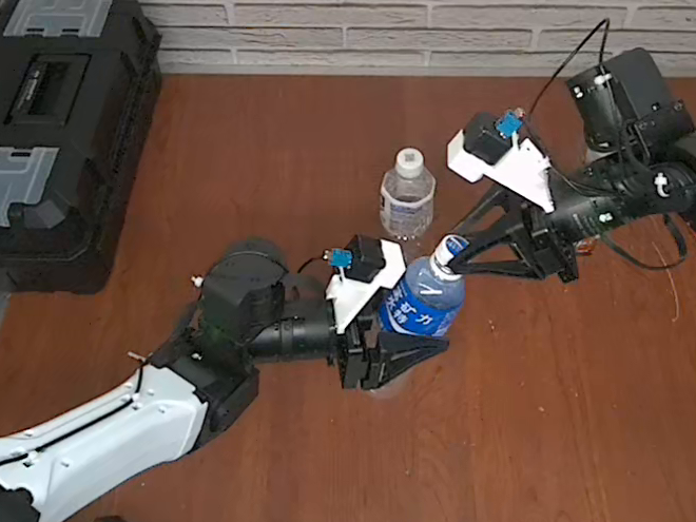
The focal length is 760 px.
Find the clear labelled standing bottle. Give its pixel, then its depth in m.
(408, 199), 0.871 m
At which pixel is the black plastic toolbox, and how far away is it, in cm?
(26, 181), 87.0 cm
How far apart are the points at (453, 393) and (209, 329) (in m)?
0.365
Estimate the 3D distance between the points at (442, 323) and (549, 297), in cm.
32.5
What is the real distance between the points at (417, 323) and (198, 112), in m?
0.629
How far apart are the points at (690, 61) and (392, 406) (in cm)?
75.8
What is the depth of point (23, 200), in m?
0.848
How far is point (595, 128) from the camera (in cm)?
59.8
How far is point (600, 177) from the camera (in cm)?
60.1
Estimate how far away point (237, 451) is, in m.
0.861
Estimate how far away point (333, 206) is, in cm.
107.4
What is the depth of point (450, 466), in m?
0.851
